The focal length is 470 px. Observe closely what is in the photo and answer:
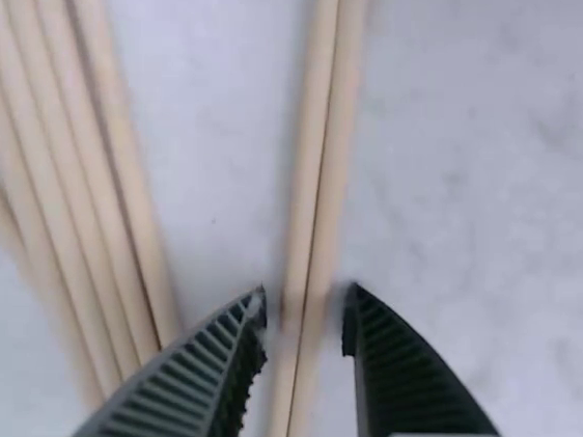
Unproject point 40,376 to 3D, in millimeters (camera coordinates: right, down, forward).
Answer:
(-86, 54, 162)

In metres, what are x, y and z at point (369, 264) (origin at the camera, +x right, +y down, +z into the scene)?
(0.023, 0.013, 0.138)

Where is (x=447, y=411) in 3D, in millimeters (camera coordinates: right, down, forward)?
(29, 36, 88)

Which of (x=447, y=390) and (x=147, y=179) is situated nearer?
(x=447, y=390)

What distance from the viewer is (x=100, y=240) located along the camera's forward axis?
0.442 ft

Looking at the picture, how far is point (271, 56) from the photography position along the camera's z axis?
0.114 meters

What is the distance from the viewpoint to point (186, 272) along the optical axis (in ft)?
0.470

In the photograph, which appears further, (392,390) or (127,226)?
(127,226)

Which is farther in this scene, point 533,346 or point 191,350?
point 533,346

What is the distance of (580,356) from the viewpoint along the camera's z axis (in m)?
0.150

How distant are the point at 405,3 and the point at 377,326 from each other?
0.246ft

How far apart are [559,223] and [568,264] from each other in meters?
0.014

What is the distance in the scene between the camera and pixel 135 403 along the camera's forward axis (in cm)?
9.0

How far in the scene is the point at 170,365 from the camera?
99 millimetres

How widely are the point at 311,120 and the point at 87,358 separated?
0.108m

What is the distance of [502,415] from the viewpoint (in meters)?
0.161

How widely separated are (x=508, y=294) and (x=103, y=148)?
12.2 centimetres

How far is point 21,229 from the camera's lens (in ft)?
0.435

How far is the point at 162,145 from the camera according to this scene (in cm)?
12.4

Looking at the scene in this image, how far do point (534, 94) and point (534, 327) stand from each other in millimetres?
72

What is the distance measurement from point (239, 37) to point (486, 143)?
2.64 inches
